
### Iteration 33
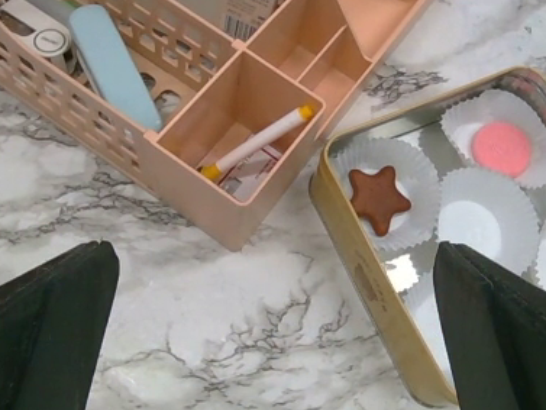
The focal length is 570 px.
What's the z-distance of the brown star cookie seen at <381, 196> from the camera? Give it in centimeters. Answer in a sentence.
In this image, the depth of the brown star cookie seen at <381, 196> is roughly 39.4 cm.

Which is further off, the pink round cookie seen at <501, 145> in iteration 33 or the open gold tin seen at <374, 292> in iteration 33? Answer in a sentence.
Of the pair the pink round cookie seen at <501, 145> in iteration 33 and the open gold tin seen at <374, 292> in iteration 33, the one farther out is the pink round cookie.


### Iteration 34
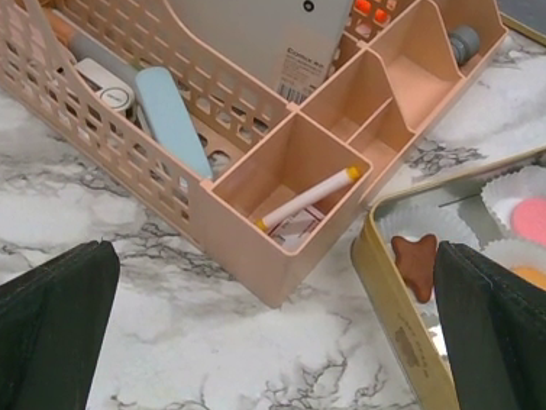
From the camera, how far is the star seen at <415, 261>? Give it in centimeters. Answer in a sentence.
The camera is separated from the star seen at <415, 261> by 39.6 cm.

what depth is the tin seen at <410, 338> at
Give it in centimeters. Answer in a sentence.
The tin seen at <410, 338> has a depth from the camera of 35.0 cm.

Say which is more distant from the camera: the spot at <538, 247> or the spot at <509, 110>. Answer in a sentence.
Of the spot at <538, 247> and the spot at <509, 110>, the camera is farther from the spot at <509, 110>.


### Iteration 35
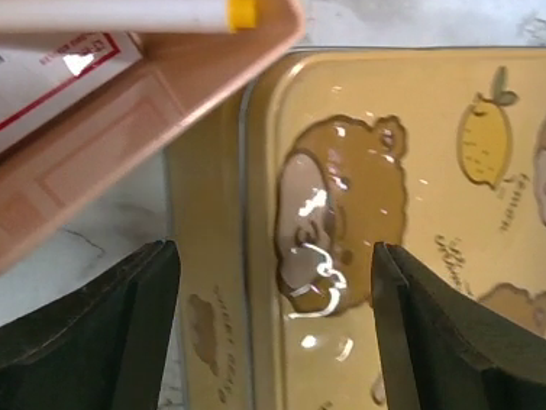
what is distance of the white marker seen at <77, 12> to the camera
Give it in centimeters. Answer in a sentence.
The white marker seen at <77, 12> has a depth from the camera of 12.6 cm.

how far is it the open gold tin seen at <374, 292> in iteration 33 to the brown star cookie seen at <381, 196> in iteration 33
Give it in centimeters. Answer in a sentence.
Measured in 3D, the distance from the open gold tin seen at <374, 292> in iteration 33 to the brown star cookie seen at <381, 196> in iteration 33 is 7.2 cm.

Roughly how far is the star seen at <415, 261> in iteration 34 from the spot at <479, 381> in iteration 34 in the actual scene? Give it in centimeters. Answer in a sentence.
distance from the star seen at <415, 261> in iteration 34 to the spot at <479, 381> in iteration 34 is roughly 28.7 cm

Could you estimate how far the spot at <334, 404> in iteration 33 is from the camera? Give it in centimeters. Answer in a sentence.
The spot at <334, 404> in iteration 33 is at a depth of 35.7 cm.

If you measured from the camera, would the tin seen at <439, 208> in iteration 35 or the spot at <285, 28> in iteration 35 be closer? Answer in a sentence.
Weighing the tin seen at <439, 208> in iteration 35 against the spot at <285, 28> in iteration 35 for camera distance, the nearer is the spot at <285, 28> in iteration 35.

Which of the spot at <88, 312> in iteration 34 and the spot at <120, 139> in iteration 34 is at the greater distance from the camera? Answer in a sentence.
Measured from the camera, the farther of the spot at <88, 312> in iteration 34 and the spot at <120, 139> in iteration 34 is the spot at <120, 139> in iteration 34.

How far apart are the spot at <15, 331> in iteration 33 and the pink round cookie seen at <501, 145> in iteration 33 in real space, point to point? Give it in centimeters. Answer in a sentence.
Between the spot at <15, 331> in iteration 33 and the pink round cookie seen at <501, 145> in iteration 33, the distance is 39.6 cm.

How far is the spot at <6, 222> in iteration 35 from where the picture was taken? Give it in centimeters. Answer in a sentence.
Looking through the camera, the spot at <6, 222> in iteration 35 is about 11.0 cm away.

